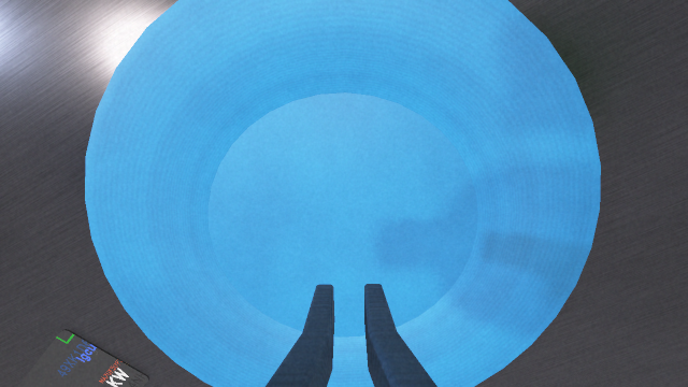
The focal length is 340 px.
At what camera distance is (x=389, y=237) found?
16.1cm

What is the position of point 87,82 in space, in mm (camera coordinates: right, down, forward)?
(-106, -46, 140)

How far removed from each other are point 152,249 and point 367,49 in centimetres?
12.7

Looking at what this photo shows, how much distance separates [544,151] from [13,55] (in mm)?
217

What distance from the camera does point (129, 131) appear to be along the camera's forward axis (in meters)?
0.134

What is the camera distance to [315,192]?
0.153 meters

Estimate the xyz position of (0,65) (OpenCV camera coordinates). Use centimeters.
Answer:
(-13.9, -5.2, 13.8)

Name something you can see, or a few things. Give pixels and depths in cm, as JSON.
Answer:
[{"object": "plate", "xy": [342, 182], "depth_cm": 15.1}]

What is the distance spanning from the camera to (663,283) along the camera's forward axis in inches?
6.86

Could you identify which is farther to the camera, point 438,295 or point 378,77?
point 438,295

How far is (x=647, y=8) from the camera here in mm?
130

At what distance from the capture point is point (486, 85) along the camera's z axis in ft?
0.425

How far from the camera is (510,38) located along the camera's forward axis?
0.397 feet

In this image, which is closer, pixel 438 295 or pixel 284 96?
pixel 284 96

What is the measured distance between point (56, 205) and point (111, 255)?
39mm

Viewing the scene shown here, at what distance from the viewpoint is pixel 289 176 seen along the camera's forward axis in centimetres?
15.0

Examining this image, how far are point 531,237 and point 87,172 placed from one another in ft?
0.625
